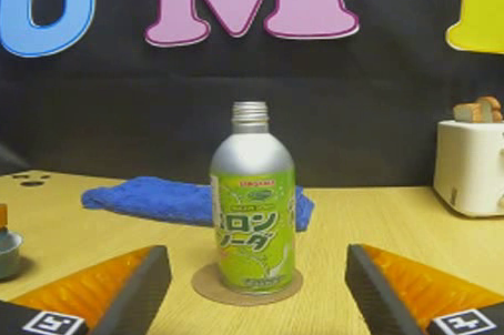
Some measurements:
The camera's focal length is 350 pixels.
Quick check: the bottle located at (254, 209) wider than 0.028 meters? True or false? True
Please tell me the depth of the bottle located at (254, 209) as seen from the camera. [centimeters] Roughly 25.6 centimeters
